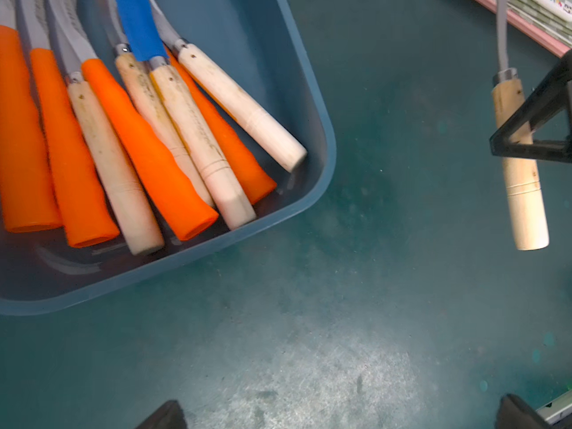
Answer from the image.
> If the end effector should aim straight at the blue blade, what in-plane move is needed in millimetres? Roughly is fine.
left: 151 millimeters, then up: 129 millimeters
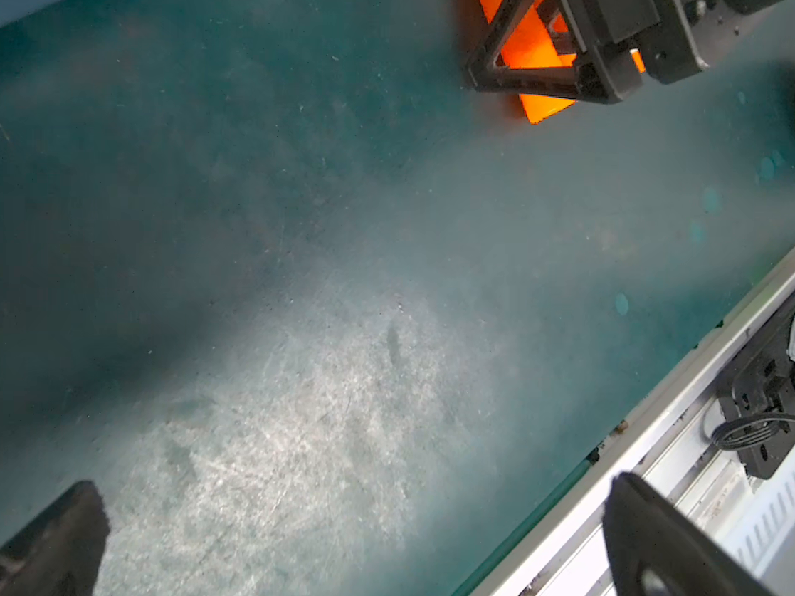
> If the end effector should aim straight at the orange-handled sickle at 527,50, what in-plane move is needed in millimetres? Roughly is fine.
right: 94 millimeters, then up: 63 millimeters
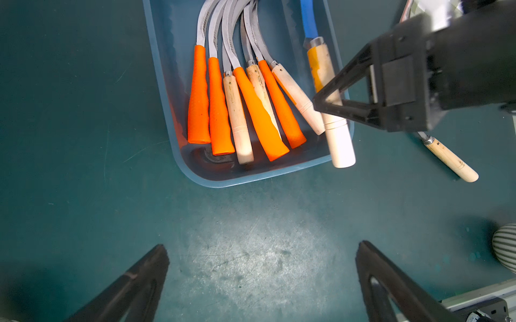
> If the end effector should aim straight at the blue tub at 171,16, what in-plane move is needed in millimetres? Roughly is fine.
left: 135 millimeters, then up: 146 millimeters
